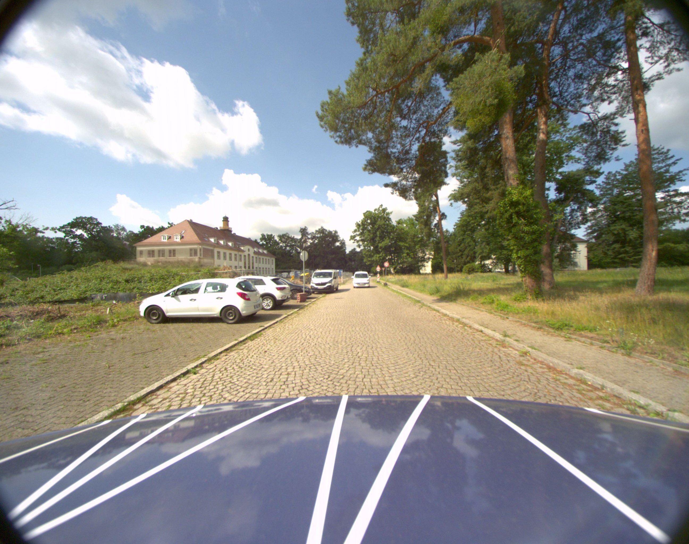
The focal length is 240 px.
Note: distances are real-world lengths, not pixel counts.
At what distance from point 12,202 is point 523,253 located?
7651 cm

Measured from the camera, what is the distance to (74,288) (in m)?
17.9

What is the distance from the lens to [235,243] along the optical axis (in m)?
77.3

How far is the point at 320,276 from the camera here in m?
22.0

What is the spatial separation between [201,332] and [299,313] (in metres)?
4.27

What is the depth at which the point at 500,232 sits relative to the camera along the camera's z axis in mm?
9658

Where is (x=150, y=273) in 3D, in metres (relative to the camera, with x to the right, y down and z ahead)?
(-14.93, -0.11, 18.44)

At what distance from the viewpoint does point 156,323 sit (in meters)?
7.78

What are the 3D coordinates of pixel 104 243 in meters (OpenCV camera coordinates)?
(-69.98, -8.98, 70.10)

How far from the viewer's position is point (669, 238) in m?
62.2

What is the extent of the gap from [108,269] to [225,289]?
23694mm

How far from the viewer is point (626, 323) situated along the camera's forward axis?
5.39 metres

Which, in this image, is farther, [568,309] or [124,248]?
[124,248]

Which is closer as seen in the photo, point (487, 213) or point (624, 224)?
point (487, 213)

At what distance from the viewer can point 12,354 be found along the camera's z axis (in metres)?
5.36

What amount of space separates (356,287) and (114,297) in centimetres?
1997

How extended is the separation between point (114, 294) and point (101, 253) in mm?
76450

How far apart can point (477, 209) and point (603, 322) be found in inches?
496

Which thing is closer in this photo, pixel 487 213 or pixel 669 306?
pixel 669 306

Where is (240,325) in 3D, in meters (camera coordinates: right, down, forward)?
(-3.63, 1.75, 8.35)

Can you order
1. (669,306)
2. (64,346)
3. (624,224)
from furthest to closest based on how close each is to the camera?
1. (624,224)
2. (669,306)
3. (64,346)

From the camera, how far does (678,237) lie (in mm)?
60948

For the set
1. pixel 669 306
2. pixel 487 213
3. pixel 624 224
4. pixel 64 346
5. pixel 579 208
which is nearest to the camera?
pixel 64 346
